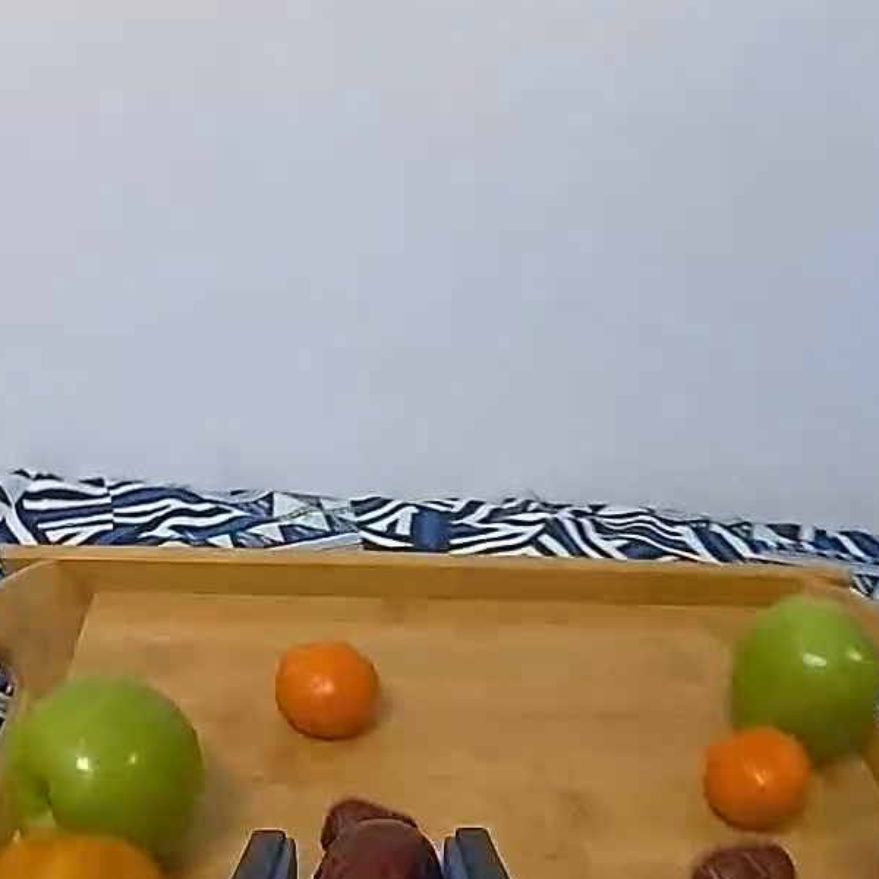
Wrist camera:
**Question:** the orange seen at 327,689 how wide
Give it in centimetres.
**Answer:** Somewhere near 3.5cm.

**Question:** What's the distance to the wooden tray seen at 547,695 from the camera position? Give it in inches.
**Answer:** It's roughly 15.7in from the lens.

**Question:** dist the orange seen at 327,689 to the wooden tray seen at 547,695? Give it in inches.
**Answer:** About 3.5in.

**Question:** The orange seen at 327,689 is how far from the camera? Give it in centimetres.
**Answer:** I'd say 36.0cm.

